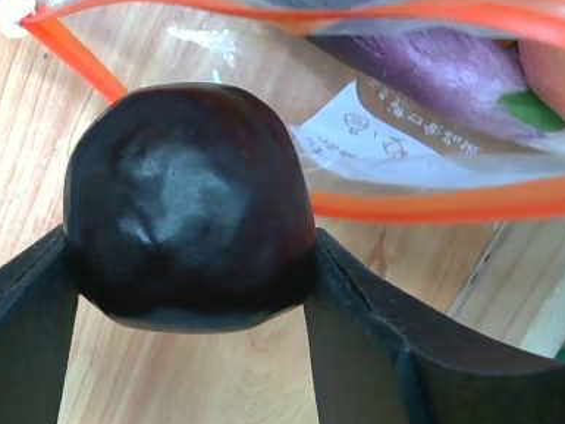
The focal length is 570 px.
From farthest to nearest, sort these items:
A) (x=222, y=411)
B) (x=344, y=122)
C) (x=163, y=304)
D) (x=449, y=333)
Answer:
(x=222, y=411) → (x=344, y=122) → (x=163, y=304) → (x=449, y=333)

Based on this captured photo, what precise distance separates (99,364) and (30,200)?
0.081m

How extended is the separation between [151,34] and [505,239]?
188 mm

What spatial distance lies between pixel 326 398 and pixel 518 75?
0.499 feet

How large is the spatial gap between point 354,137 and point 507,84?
0.058 m

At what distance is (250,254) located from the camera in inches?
4.47

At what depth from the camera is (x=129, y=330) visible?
25.8cm

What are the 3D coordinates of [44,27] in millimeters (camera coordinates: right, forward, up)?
(-83, 187, 64)

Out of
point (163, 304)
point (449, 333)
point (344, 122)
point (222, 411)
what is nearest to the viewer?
point (449, 333)

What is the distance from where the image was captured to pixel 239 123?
11.9cm

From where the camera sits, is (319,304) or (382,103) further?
(382,103)

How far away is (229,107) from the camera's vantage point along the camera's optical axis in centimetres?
12.1

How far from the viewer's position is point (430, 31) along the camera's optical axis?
0.219 meters

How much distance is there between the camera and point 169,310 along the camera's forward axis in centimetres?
11.2

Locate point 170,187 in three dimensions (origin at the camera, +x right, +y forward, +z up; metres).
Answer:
(-0.022, 0.112, 0.005)

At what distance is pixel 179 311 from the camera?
0.112 m

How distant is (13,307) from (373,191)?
0.118m

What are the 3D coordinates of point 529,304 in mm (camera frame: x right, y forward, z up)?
(99, 247, -37)

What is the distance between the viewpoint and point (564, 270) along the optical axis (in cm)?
24.0

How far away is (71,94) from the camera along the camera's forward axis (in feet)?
0.771

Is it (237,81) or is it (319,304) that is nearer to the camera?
(319,304)

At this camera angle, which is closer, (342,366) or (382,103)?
(342,366)

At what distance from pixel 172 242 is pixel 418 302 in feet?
0.151
